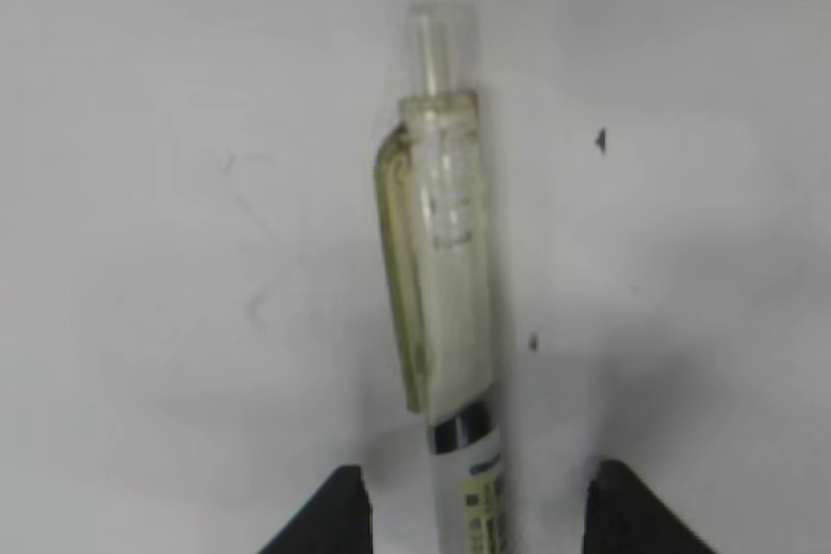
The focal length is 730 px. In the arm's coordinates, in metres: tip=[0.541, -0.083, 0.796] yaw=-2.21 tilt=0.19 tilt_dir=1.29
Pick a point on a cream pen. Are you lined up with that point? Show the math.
Cream pen: pixel (449, 300)
Spot straight below the gripper: (474, 485)
Error right in the image ~ -0.004 m
Error up in the image ~ 0.033 m
Image right, in the arm's axes = (cos(yaw), sin(yaw)) = (cos(-2.21), sin(-2.21)) = (-0.597, -0.803)
Image up, in the arm's axes = (-sin(yaw), cos(yaw)) = (0.803, -0.597)
Move = error right * image right + error up * image up = -0.004 * (-0.597, -0.803) + 0.033 * (0.803, -0.597) = (0.029, -0.016) m
New position = tip + move = (0.541, -0.083) + (0.029, -0.016) = (0.570, -0.099) m
Length of the move = sqrt(0.029**2 + (-0.016)**2) = 0.033 m
Lined up (within 0.02 m)? 0.033 >= 0.02, so no
